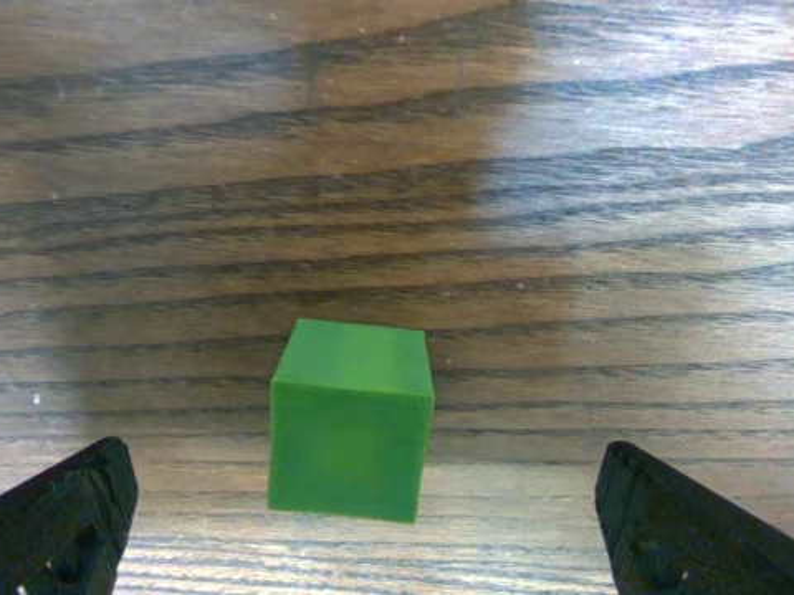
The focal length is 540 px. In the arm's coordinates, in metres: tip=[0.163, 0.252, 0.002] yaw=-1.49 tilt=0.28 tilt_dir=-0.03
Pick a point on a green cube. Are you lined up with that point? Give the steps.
Green cube: at (349, 420)
Spot straight below the gripper: (373, 463)
Error right in the picture: about -0.003 m
Error up in the picture: about 0.013 m
Picture right, in the arm's axes = (cos(yaw), sin(yaw)) = (cos(-1.49), sin(-1.49)) = (0.081, -0.997)
Picture up, in the arm's axes = (-sin(yaw), cos(yaw)) = (0.997, 0.081)
Move = error right * picture right + error up * picture up = -0.003 * (0.081, -0.997) + 0.013 * (0.997, 0.081) = (0.013, 0.004) m
New position = tip + move = (0.163, 0.252) + (0.013, 0.004) = (0.176, 0.256) m
Distance to move = sqrt(0.013^2 + 0.004^2) = 0.014 m
Lined up (within 0.02 m)? 0.014 < 0.02, so yes
